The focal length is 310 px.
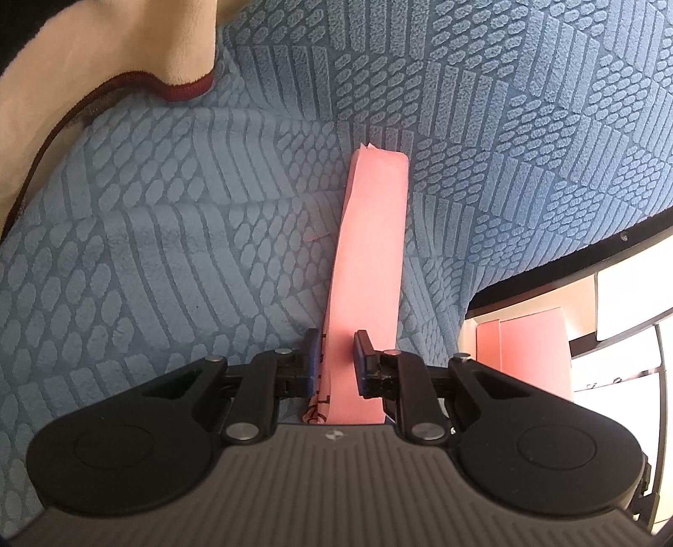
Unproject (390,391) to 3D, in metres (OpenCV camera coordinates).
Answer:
(0.021, 0.040, 0.098)

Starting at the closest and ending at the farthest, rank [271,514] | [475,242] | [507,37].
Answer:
[271,514] < [507,37] < [475,242]

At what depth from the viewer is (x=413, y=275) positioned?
0.25 m

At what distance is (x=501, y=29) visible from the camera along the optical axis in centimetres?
13.9

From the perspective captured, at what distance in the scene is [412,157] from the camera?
236 millimetres

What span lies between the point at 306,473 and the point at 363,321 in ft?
0.41

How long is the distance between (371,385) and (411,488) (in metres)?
0.06

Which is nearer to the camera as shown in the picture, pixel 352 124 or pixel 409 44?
pixel 409 44

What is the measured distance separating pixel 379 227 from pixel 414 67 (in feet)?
0.39

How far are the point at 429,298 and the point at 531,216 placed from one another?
124 millimetres

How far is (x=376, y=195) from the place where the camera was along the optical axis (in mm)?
202

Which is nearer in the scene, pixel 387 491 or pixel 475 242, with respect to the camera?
pixel 387 491

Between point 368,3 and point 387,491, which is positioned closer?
point 387,491

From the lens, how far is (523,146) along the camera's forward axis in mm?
201

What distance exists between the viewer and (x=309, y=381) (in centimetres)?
9.8

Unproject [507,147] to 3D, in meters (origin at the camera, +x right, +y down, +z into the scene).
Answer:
(0.143, -0.099, 0.206)

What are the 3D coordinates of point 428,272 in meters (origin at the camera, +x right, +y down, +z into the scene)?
(0.089, 0.002, 0.268)

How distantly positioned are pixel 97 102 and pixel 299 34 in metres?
0.14

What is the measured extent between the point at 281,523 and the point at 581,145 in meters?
0.30

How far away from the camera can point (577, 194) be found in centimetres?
21.3

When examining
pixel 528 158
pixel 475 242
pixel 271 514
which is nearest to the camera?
pixel 271 514

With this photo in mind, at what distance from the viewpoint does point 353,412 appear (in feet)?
0.49

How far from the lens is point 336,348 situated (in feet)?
0.53
